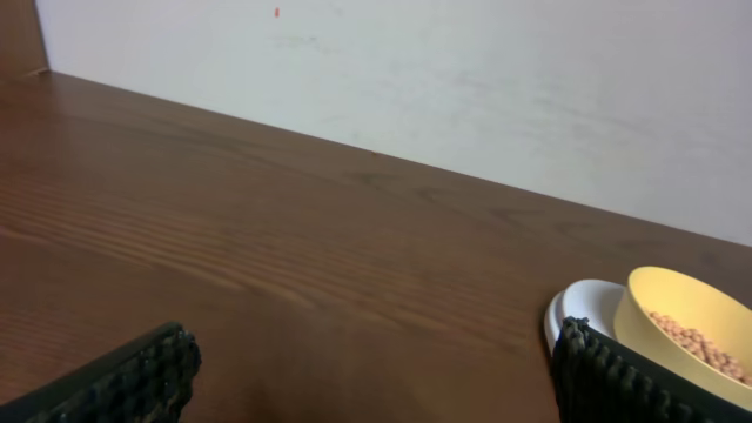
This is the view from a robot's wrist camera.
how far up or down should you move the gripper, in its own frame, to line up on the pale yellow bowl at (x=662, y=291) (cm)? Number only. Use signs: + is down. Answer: +14.0
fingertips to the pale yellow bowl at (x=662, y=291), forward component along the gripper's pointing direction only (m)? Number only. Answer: 0.201
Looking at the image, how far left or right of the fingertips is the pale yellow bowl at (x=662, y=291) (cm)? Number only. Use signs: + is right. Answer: +25.2
